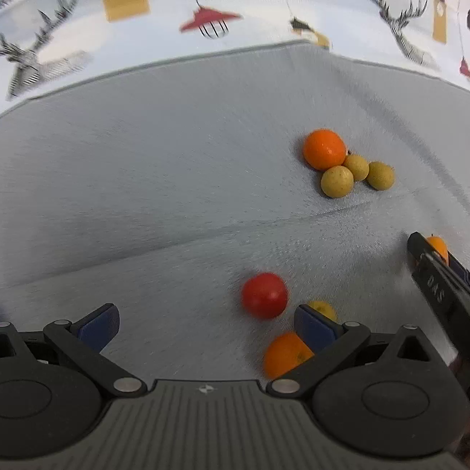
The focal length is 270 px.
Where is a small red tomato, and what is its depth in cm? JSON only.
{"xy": [265, 296], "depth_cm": 16.1}
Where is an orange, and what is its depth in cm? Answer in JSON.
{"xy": [323, 149], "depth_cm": 19.2}
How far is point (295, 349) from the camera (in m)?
0.147
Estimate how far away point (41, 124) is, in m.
0.215
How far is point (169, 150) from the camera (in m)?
0.207
